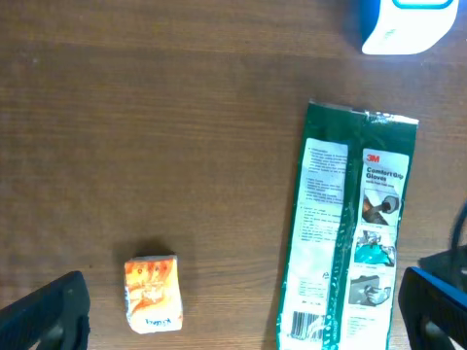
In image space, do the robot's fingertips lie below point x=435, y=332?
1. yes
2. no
2.
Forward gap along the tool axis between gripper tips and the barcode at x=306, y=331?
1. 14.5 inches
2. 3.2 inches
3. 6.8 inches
3.
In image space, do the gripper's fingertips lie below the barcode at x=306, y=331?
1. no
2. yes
1.
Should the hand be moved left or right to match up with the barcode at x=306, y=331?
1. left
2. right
2.
